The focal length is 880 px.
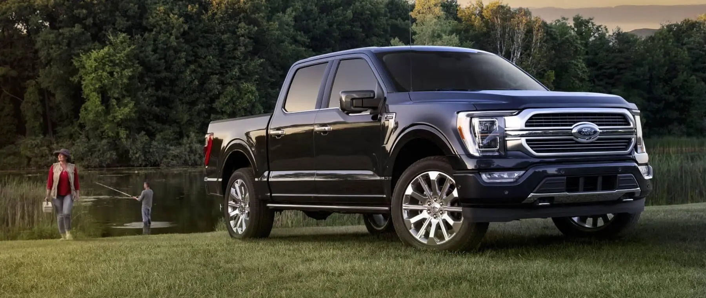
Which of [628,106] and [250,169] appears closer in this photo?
[628,106]

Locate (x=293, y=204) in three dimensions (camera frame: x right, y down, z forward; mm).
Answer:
(-673, 637, 9984)

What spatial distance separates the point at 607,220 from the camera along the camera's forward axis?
30.0 feet

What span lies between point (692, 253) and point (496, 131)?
1.98 meters

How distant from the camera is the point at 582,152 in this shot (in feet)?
25.3

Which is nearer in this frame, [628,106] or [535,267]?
[535,267]

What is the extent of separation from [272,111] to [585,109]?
4.30 metres

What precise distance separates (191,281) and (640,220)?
6.60 m

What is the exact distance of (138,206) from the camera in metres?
33.6

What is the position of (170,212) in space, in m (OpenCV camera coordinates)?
(-6.53, 2.28, 31.31)

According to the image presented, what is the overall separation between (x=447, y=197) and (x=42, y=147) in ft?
203

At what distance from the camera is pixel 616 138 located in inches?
314

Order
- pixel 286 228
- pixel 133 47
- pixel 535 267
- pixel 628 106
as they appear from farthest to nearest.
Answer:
pixel 133 47
pixel 286 228
pixel 628 106
pixel 535 267

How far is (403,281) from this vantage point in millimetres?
6465

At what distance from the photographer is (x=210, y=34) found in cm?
6750

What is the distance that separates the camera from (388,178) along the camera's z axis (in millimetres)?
8492

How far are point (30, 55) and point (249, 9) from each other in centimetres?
1690

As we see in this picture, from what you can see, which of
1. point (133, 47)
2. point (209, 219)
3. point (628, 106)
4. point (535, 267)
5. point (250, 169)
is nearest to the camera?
point (535, 267)

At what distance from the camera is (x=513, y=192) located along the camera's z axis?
24.3ft

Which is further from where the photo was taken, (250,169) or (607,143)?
(250,169)

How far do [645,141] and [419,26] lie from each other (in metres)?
21.7

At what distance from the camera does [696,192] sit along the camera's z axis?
74.2 ft

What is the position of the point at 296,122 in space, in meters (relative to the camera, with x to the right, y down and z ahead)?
(-0.63, -0.29, 9.80)
